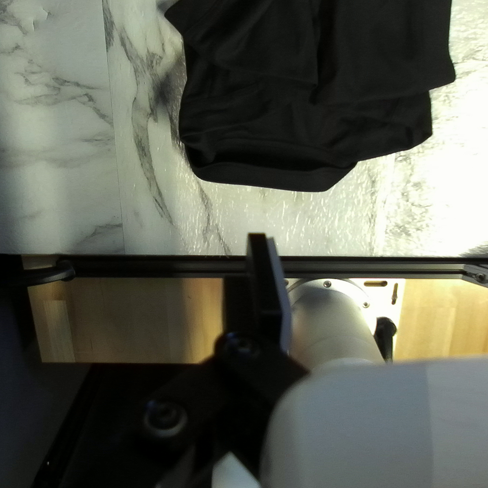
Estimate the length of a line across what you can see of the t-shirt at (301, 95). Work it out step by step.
True span ≈ 24.8 cm
Edges: (182, 95), (428, 95)
Apparent span = 428 - 182 = 246 px
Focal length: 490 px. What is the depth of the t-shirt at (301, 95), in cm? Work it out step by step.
Depth = focal length * true span / apparent span = 490 * 24.8 / 246 = 49.4 cm
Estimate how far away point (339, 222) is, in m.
0.57
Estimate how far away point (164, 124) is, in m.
0.54
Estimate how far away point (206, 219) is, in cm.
57.6
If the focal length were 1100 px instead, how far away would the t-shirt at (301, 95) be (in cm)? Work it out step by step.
Depth = focal length * true span / apparent span = 1100 * 24.8 / 246 = 110.9 cm
